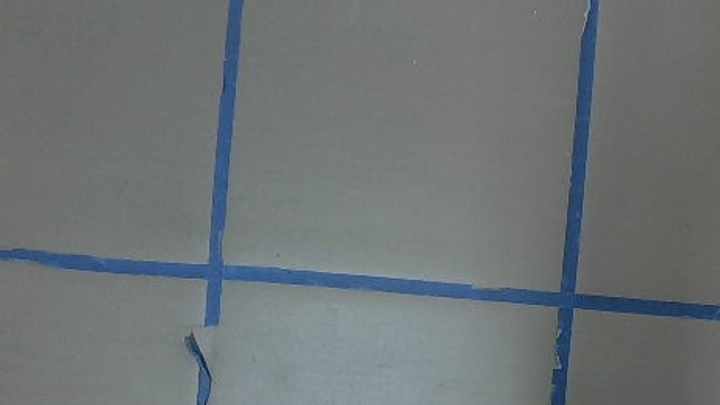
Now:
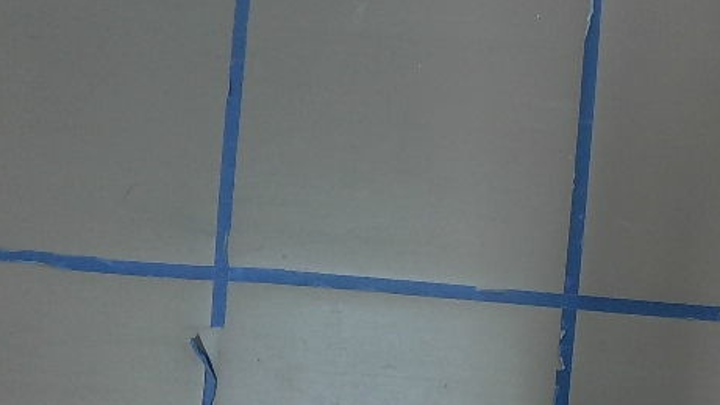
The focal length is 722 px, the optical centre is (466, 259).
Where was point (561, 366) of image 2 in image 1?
[558, 365]
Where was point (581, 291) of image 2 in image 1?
[578, 290]
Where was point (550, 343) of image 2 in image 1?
[547, 342]
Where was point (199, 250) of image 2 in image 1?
[193, 249]
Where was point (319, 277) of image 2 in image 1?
[314, 276]
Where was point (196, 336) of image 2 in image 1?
[189, 335]
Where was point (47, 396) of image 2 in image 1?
[40, 396]
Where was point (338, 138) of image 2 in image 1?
[333, 135]
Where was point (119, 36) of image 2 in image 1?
[112, 33]
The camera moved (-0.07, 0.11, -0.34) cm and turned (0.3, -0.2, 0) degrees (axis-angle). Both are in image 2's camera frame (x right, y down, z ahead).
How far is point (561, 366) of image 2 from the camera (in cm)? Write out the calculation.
Match in image 1: (558, 365)
Lens distortion: small
With the camera's turn undone = (558, 365) rotated by (-0.3, 0.2, 0) degrees = (561, 369)
Shift in y = 369 - 366 = 3 px, too small to triangulate
Depth ≈ 48.7 cm
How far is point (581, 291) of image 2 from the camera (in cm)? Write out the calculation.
Match in image 1: (578, 290)
Lens distortion: small
With the camera's turn undone = (578, 290) rotated by (-0.3, 0.2, 0) degrees = (581, 294)
Shift in y = 294 - 291 = 3 px, too small to triangulate
Depth ≈ 48.6 cm
